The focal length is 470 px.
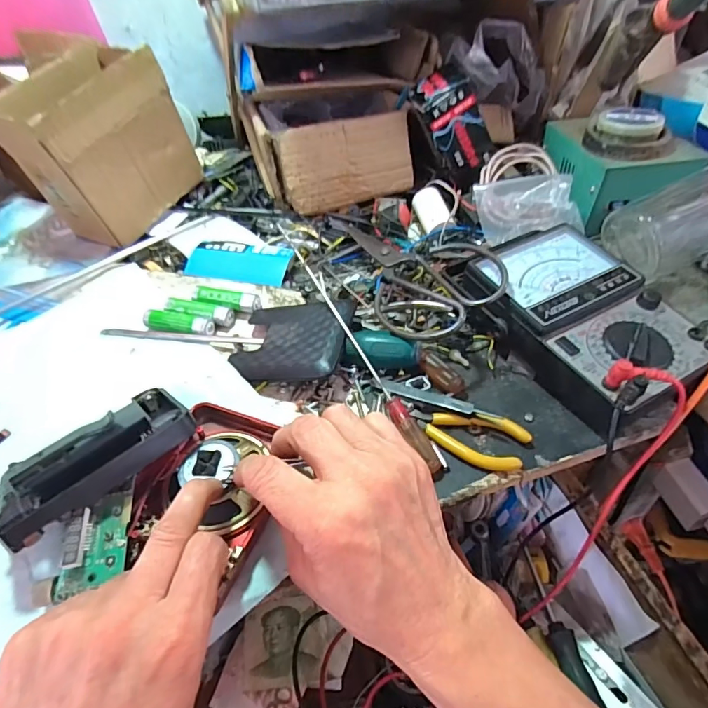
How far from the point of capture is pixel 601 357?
1.064 ft

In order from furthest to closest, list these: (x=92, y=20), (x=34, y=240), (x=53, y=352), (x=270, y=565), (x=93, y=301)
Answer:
(x=92, y=20) > (x=34, y=240) > (x=93, y=301) > (x=53, y=352) > (x=270, y=565)

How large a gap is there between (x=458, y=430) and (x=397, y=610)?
0.468ft

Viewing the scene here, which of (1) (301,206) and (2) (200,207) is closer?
(1) (301,206)

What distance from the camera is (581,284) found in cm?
35.8

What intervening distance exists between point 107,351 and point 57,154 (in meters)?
0.18

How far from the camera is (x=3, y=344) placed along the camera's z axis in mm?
429

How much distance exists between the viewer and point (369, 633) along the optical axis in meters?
0.23

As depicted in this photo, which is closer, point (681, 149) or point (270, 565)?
point (270, 565)

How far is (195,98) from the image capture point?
698mm

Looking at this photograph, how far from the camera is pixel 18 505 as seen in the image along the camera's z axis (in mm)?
257

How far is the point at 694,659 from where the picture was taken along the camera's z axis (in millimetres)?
302

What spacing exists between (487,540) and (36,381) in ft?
1.40

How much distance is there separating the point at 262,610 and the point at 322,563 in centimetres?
20.2

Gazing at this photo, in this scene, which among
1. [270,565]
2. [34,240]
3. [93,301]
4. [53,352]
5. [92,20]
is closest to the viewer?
[270,565]

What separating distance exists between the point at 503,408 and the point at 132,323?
0.33 metres

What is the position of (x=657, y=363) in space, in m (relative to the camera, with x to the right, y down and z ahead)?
(0.208, 0.006, 0.319)

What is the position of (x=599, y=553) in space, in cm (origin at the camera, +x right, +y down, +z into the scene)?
(19.3, 15.7, 36.6)

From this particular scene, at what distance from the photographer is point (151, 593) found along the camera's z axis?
21.2 cm

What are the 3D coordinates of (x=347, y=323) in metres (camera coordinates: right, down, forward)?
(-0.005, -0.024, 0.371)

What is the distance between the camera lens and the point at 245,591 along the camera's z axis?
269mm

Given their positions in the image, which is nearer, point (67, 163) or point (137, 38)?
point (67, 163)

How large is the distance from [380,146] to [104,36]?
42.0 cm
